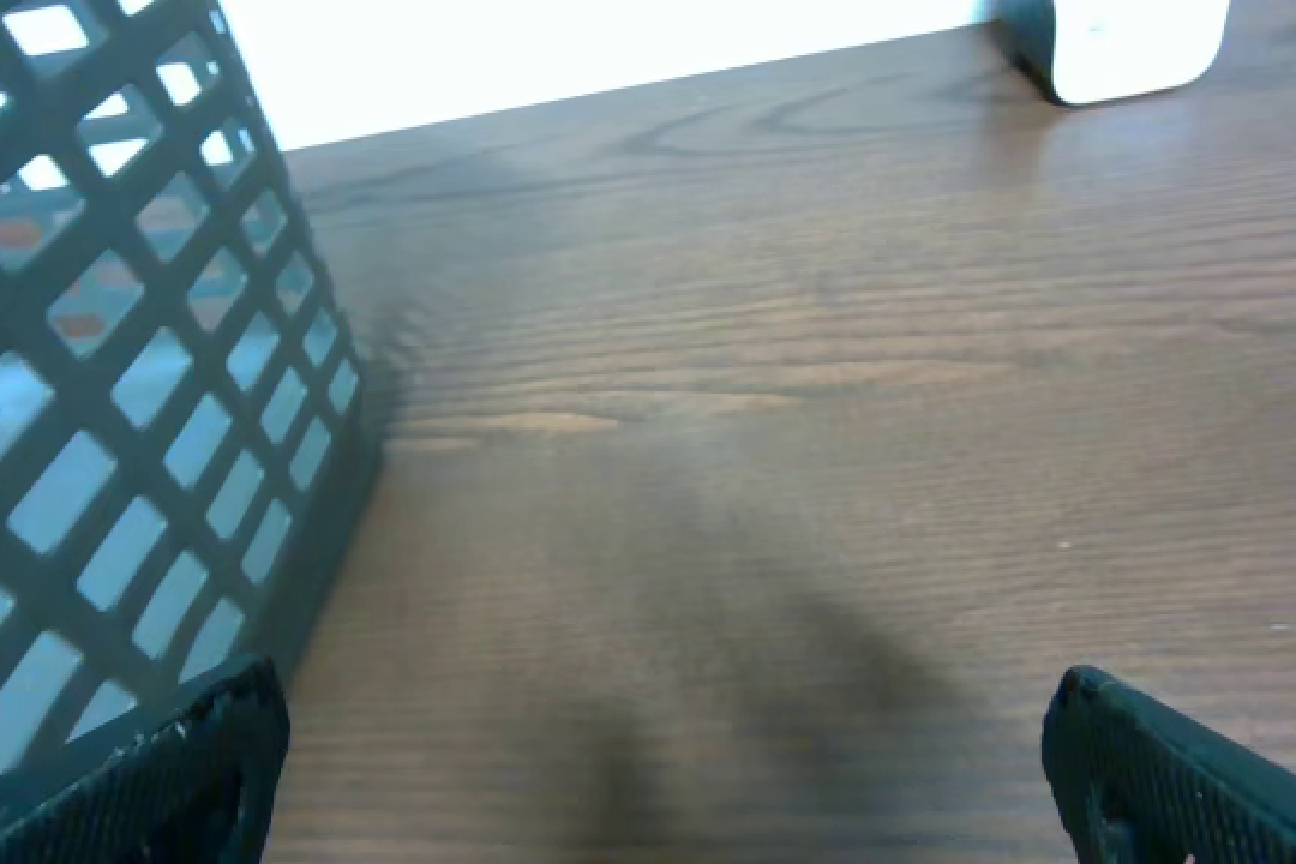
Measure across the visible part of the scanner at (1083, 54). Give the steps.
True size ~ 12.1 cm
Endpoints: (1004, 54), (1218, 54)
Size in the image = 1218 - 1004 = 214 px
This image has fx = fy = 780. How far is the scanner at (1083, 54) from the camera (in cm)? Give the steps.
Depth = focal length * true size / size in the image = 780 * 12.1 / 214 = 44.1 cm
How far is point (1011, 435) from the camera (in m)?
0.28
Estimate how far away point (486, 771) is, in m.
0.23
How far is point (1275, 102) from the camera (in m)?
0.41
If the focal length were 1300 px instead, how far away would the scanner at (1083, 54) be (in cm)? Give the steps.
Depth = focal length * true size / size in the image = 1300 * 12.1 / 214 = 73.5 cm
